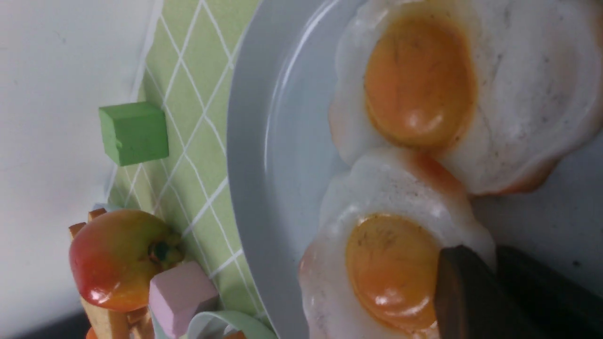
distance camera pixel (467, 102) 11.5 centimetres
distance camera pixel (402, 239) 13.1 centimetres
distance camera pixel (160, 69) 29.4 centimetres
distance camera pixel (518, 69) 10.5 centimetres
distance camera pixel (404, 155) 12.8 centimetres
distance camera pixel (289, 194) 20.2 centimetres
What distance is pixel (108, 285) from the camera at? 30.6 centimetres
